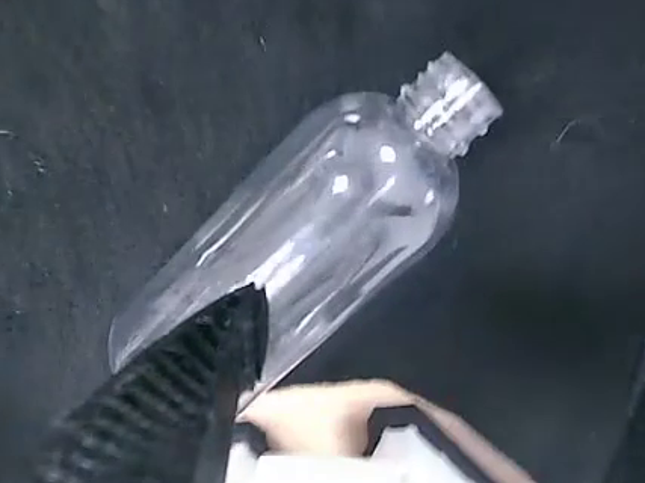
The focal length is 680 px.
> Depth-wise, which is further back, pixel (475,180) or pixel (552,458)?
pixel (552,458)
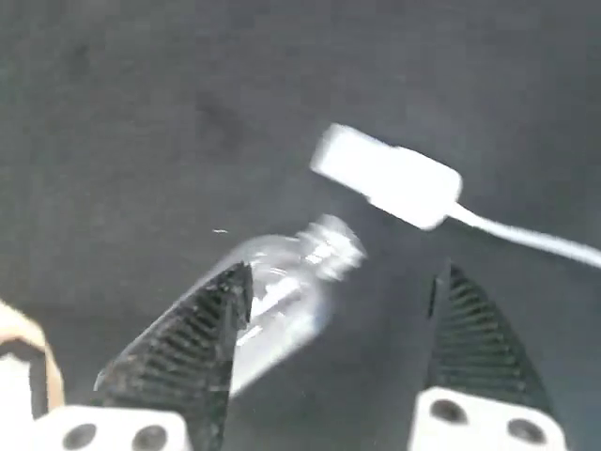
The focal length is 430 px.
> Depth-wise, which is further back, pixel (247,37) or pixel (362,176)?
pixel (362,176)
